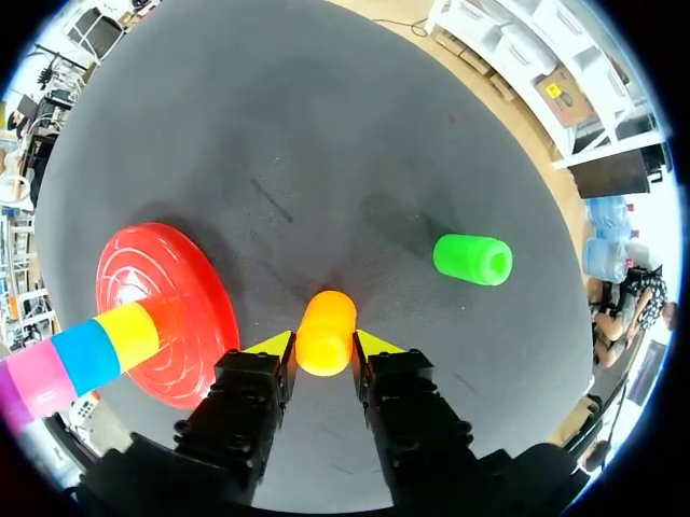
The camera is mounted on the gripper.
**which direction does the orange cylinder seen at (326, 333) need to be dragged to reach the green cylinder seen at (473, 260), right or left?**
right

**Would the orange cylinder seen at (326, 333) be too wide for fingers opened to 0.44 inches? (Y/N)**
Y

